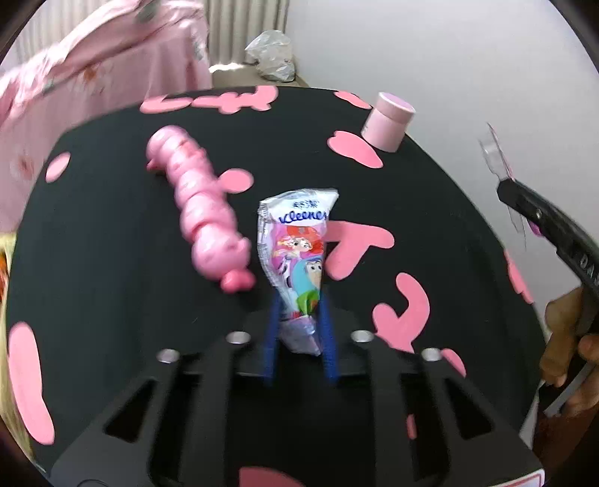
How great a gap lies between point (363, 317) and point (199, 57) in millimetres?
590

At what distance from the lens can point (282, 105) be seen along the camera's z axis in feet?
0.92

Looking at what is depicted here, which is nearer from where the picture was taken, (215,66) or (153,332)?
(153,332)

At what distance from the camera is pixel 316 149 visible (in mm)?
229

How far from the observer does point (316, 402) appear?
10.1 cm

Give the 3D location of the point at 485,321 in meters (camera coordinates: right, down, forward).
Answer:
(0.173, 0.076, 0.148)

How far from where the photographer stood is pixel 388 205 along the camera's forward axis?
20.1 cm

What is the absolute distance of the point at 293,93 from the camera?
0.31 m

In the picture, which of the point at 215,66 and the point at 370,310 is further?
the point at 215,66

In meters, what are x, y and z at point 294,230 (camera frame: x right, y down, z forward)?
(-0.001, -0.005, 0.131)

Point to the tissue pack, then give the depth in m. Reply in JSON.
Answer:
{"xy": [298, 255], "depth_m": 0.123}

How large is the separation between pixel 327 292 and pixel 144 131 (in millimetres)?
253

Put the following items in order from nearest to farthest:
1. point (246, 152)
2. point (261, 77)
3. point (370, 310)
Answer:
point (370, 310) < point (246, 152) < point (261, 77)

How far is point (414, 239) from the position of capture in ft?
0.60

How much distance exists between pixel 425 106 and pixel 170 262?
85.3 centimetres

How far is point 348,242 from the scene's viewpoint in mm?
165

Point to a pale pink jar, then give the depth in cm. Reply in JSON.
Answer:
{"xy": [388, 122], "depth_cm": 23.6}

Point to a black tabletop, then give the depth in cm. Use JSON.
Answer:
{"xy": [112, 225], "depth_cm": 12.9}

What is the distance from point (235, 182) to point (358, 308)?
131 mm

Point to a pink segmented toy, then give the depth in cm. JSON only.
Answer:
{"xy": [204, 210], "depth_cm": 11.9}

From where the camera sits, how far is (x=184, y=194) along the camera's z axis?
126 mm
